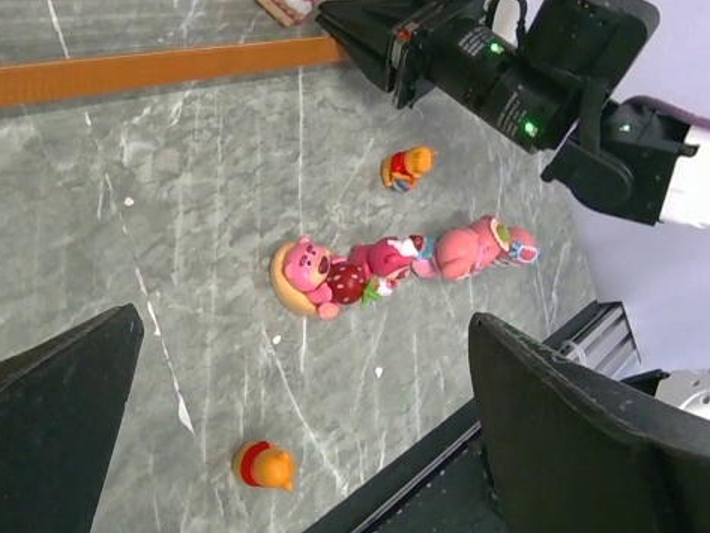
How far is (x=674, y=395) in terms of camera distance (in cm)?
50.9

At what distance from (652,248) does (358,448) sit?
0.54 metres

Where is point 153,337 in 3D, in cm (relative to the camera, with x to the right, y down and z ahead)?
(-12.6, 4.4, 36.4)

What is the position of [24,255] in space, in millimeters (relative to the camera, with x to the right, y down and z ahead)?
(-185, -6, 318)

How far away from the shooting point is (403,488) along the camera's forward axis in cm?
49.7

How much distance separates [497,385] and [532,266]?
1.962 ft

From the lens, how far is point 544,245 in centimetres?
72.1

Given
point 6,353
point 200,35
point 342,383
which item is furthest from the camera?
point 342,383

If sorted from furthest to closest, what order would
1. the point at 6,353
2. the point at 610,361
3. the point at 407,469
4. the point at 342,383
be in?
the point at 610,361 → the point at 407,469 → the point at 342,383 → the point at 6,353

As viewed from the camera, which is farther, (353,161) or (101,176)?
(353,161)

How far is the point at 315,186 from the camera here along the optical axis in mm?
478

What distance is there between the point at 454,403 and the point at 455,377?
2.4 centimetres

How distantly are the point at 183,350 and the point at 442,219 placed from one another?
1.005ft

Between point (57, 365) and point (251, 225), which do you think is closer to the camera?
point (57, 365)

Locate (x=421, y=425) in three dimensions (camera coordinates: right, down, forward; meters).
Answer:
(0.057, 0.139, 0.520)

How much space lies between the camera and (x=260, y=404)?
0.41m

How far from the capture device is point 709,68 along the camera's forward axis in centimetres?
68.4

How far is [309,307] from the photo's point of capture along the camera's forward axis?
42.9 cm

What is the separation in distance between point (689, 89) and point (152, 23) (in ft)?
2.03

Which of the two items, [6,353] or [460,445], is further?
[460,445]

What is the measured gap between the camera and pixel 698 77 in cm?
69.3

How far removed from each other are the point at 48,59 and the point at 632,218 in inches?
15.47

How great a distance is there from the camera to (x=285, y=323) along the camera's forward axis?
1.433 ft
